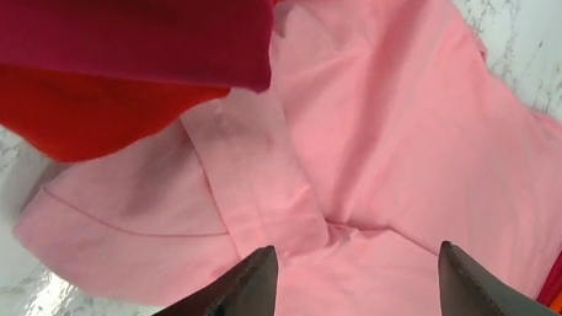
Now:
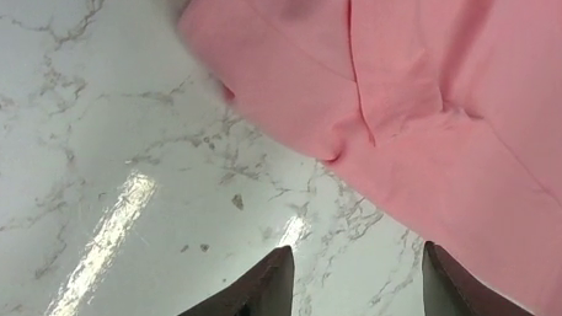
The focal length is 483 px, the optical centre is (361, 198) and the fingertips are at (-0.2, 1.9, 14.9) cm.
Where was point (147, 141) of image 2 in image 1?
out of view
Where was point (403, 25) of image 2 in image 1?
[278, 173]
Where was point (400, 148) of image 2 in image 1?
[286, 279]
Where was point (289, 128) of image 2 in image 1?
[156, 292]
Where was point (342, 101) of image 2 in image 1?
[215, 254]
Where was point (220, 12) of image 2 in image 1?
[52, 225]
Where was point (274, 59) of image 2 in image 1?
[120, 253]
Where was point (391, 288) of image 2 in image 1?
out of view
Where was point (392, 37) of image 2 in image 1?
[267, 186]
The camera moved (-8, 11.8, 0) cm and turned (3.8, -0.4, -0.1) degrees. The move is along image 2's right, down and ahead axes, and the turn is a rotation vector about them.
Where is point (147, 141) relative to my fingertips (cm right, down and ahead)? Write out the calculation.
Match in image 1: out of view, so can't triangulate
Depth by eye ≈ 25.1 cm
Right of the camera = (x - centre x) · depth / focal length = (147 - 361) · 25.1 / 483 = -11.1 cm
Down from the camera = (y - centre y) · depth / focal length = (141 - 198) · 25.1 / 483 = -3.0 cm
From the fingertips = (right, down, depth) - fingertips = (-11.1, -3.0, 25.1) - (-0.2, 1.9, 14.9) = (-10.9, -4.9, 10.2) cm
Between the fingers? no
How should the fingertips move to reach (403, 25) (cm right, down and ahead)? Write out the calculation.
Match in image 1: (278, 173)
Lens distortion: small
Without the rotation = (278, 173) rotated by (-3.8, 0.4, 0.1) degrees = (282, 205)
Shift in y = 205 - 25 = 180 px
Pixels from centre = 205 - 198 = 7 px
Depth = (focal length · move down - pixels from centre · move ahead) / shift = (483 · 11.8 - 7 · 0) / 180 = (5699.4 - 0) / 180 = 5699.4 / 180 = 31.7 cm
Right of the camera = (x - centre x) · depth / focal length = (403 - 361) · 31.7 / 483 = 2.8 cm
Down from the camera = (y - centre y) · depth / focal length = (25 - 198) · 31.7 / 483 = -11.4 cm
From the fingertips = (right, down, depth) - fingertips = (2.8, -11.4, 31.7) - (-0.2, 1.9, 14.9) = (3.0, -13.3, 16.8) cm
Between the fingers? no
